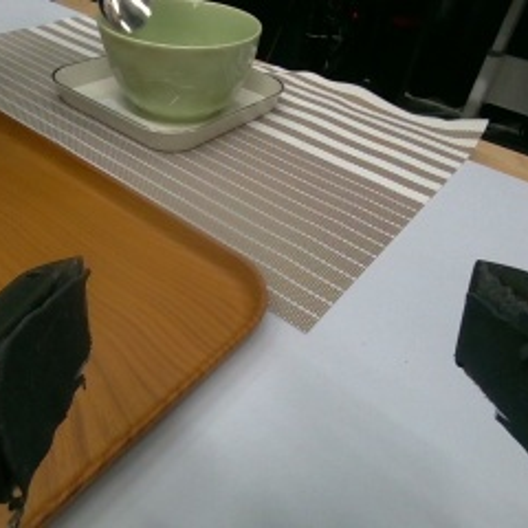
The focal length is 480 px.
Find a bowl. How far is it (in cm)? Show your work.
Position in the image: (179, 60)
Opposite edges: (108, 60), (251, 60)
Apparent size = 251 - 108 = 143 px
Real size ≈ 10.0 cm
Distance = focal length × real size / apparent size = 480 × 10.0 / 143 = 33.6 cm
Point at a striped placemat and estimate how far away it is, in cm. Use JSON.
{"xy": [306, 188], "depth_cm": 31.6}
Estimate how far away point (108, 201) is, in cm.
28.2
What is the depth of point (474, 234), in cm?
29.5
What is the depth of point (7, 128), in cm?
32.8
